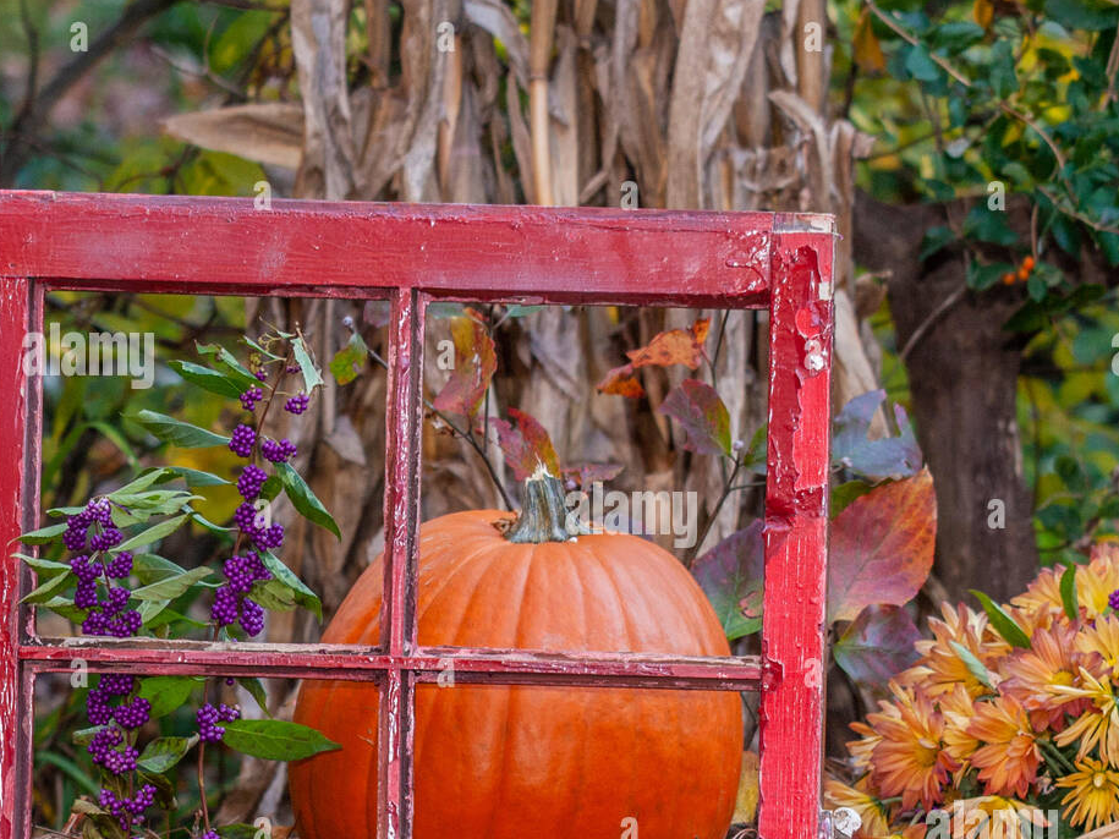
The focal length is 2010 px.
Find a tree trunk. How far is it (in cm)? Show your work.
Location: (958, 399)
Endpoints: (906, 208), (1008, 596)
Size in pixels = √((1008 - 906)² + (596 - 208)²) = 401 px
Actual size ≈ 41.1 cm
Depth = focal length · actual size / size in pixels = 2010 · 41.1 / 401 = 206.0 cm
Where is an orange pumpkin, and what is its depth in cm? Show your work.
Location: (531, 739)
Endpoints: (292, 793), (728, 650)
Size in pixels = √((728 - 292)² + (793 - 650)²) = 459 px
Actual size ≈ 33.1 cm
Depth = focal length · actual size / size in pixels = 2010 · 33.1 / 459 = 144.9 cm
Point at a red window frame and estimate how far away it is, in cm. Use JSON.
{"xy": [351, 267], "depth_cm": 129.2}
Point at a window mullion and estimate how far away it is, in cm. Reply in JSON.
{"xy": [399, 618], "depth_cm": 127.5}
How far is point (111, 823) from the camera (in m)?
1.398
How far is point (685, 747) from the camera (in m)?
1.456
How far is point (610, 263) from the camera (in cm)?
128.7
